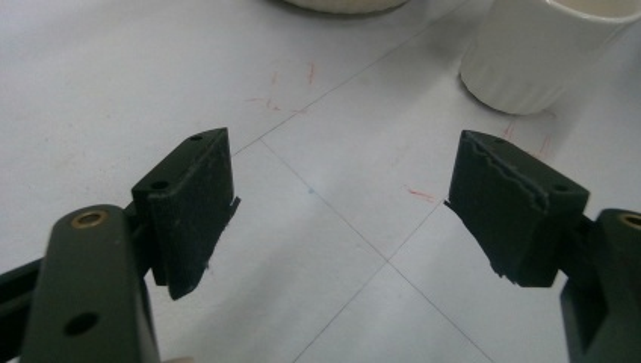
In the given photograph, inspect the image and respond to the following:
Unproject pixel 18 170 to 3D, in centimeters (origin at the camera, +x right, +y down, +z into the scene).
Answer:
(-14.3, -0.6, 15.5)

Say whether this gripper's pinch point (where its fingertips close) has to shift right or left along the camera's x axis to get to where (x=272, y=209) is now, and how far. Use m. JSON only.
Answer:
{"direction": "left", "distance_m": 0.028}

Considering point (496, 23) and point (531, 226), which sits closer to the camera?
point (531, 226)

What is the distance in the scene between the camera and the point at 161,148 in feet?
0.554

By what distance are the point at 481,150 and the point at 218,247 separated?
112 millimetres

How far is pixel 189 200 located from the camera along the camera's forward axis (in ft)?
0.257

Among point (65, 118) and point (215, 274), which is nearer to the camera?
point (215, 274)

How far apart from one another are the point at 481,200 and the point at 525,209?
17 millimetres

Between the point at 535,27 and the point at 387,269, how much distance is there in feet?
0.452

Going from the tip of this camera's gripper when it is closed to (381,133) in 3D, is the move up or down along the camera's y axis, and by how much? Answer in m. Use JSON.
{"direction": "up", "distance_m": 0.023}

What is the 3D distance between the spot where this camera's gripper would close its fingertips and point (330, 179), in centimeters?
6.3

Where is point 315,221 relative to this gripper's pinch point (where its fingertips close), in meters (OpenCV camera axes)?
(-0.007, 0.024, 0.050)

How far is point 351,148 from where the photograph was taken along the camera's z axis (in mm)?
182

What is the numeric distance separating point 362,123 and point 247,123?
0.216 ft

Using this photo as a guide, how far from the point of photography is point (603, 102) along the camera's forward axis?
223 mm

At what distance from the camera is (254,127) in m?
0.182

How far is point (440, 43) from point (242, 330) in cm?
22.7

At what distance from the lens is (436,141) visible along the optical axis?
0.192 m

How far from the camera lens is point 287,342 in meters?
0.129

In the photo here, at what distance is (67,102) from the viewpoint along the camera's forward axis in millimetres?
178

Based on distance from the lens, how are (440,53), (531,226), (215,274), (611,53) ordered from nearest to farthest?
(531,226) < (215,274) < (440,53) < (611,53)

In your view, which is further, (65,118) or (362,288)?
(65,118)

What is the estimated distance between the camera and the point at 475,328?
140 mm

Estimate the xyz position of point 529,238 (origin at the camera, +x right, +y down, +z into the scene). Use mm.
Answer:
(49, 13, 76)

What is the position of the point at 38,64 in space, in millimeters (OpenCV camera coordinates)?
(-164, -68, 189)

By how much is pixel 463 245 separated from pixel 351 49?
5.77 inches

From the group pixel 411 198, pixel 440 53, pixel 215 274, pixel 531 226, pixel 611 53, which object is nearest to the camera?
pixel 531 226
